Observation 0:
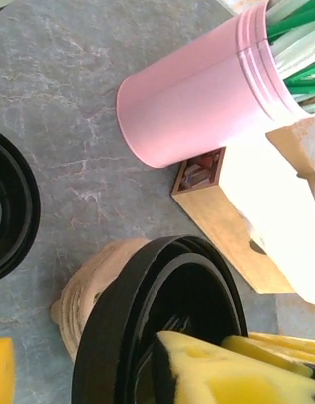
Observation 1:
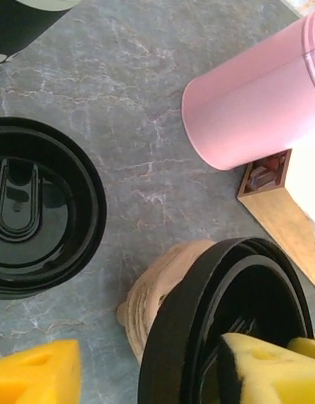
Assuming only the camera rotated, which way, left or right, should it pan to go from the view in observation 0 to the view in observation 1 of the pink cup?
left

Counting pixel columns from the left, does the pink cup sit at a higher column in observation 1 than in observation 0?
yes

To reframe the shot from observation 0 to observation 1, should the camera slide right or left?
left

